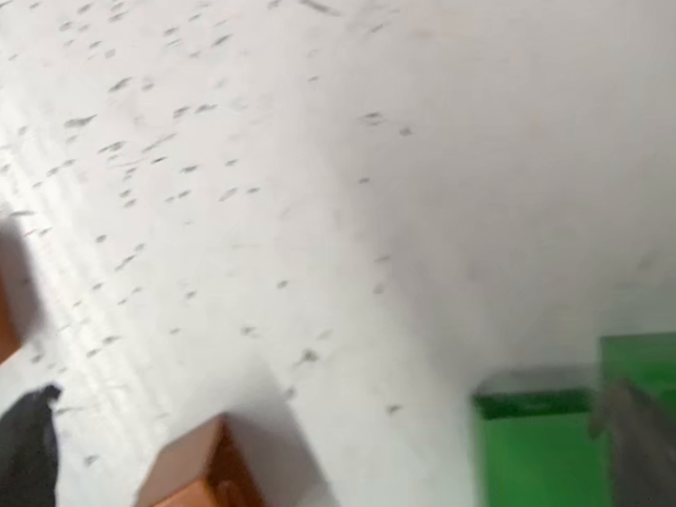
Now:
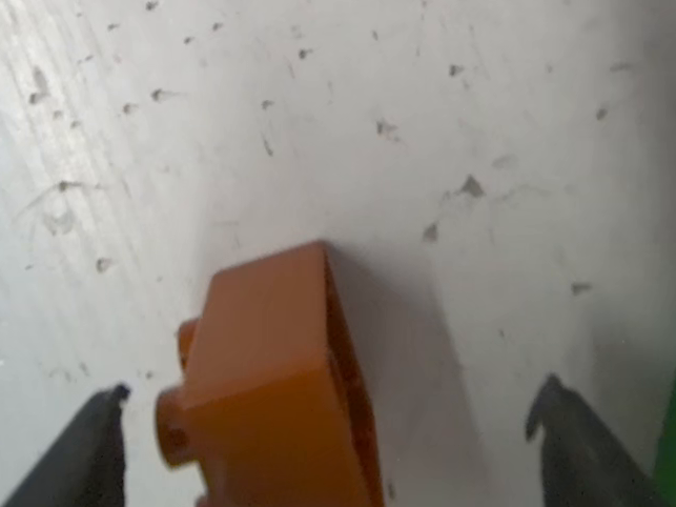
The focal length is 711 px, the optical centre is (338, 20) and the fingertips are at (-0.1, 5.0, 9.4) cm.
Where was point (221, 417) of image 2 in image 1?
out of view
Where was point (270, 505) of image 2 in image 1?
out of view
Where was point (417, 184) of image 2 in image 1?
[276, 362]
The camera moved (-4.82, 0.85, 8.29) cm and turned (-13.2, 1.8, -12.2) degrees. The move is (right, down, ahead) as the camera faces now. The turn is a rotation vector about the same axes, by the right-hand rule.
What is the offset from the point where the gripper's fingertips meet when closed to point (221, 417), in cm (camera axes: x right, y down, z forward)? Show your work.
In image 1: out of view, so can't triangulate
Depth by eye ≈ 8.8 cm
Right of the camera ≈ -1.4 cm
Down from the camera ≈ 4.6 cm
From the fingertips = (right, down, depth) - fingertips = (-1.4, 4.6, 8.8) - (-0.1, 5.0, 9.4) = (-1.3, -0.4, -0.6) cm
Is that point where the fingertips would close? yes
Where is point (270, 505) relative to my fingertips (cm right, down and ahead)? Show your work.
In image 1: out of view, so can't triangulate
Depth by eye ≈ 9.0 cm
Right of the camera ≈ -0.9 cm
Down from the camera ≈ 5.7 cm
From the fingertips = (right, down, depth) - fingertips = (-0.9, 5.7, 9.0) - (-0.1, 5.0, 9.4) = (-0.8, 0.7, -0.4) cm
Is that point where the fingertips would close? yes
